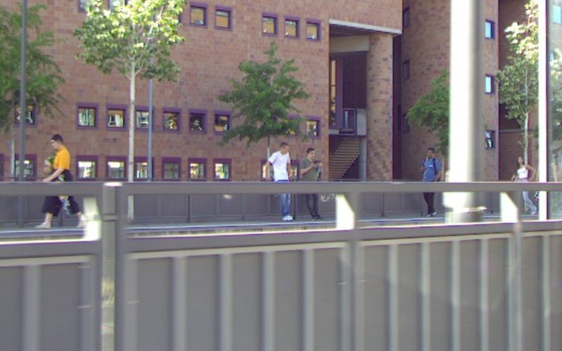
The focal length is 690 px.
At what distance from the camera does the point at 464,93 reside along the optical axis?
2476mm

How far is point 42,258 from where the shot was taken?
30.5 ft

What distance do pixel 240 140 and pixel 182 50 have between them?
179 inches

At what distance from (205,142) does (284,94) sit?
4255 millimetres

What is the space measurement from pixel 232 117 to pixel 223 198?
48.3 ft

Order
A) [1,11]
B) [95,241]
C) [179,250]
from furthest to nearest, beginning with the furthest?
[1,11]
[95,241]
[179,250]

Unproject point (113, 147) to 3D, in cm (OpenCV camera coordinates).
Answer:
(-673, -106, 2729)

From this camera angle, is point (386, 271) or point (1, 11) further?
point (1, 11)

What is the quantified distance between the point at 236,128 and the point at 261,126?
2.89m

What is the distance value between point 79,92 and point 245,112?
21.5 ft

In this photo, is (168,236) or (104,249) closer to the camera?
(104,249)

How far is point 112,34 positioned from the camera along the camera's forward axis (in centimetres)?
1307

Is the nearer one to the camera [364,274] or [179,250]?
[364,274]

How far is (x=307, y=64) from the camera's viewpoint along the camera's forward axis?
32438 millimetres

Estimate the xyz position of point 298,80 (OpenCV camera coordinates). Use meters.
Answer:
(0.78, -4.25, 32.14)

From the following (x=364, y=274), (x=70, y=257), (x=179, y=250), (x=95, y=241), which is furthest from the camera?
(x=95, y=241)

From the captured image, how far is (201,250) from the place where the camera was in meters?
10.4

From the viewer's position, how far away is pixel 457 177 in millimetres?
2487

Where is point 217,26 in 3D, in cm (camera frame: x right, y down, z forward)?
(-280, -625, 2986)

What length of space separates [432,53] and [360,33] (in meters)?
9.50

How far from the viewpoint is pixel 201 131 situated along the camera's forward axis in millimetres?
29442

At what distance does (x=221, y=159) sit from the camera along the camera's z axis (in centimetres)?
3036

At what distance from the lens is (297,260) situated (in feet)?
32.8
